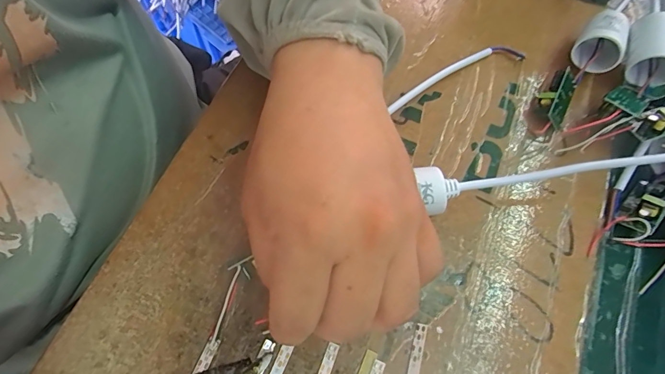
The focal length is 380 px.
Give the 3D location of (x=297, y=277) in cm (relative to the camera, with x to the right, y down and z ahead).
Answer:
(-1.4, 3.5, 14.6)

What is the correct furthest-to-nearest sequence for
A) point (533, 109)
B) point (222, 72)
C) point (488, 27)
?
point (222, 72), point (488, 27), point (533, 109)

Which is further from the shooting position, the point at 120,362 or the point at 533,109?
the point at 533,109

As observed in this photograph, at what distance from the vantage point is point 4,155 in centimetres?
20.0

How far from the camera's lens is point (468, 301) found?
214 millimetres

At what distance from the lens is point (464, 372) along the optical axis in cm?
19.9

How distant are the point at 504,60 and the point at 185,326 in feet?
0.910

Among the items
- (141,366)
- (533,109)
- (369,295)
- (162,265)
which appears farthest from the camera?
(533,109)

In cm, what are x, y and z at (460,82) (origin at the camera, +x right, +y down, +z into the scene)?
(9.1, -7.5, 27.0)

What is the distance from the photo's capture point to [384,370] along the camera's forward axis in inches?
7.81

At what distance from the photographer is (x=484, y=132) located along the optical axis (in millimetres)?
257

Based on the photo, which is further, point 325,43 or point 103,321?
point 103,321

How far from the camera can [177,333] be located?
205 mm

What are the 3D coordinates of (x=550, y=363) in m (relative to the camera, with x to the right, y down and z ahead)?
(0.115, 0.093, 0.201)

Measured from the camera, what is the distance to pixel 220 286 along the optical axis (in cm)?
21.6

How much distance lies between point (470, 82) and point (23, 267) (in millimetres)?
300

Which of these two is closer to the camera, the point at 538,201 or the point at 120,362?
the point at 120,362

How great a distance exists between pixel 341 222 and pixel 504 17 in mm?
245

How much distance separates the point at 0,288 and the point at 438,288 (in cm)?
24.0

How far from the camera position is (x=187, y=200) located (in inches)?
9.28

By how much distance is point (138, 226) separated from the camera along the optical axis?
22.7 cm

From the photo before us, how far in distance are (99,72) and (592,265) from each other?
31.2 cm

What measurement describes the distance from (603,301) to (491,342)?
72 mm
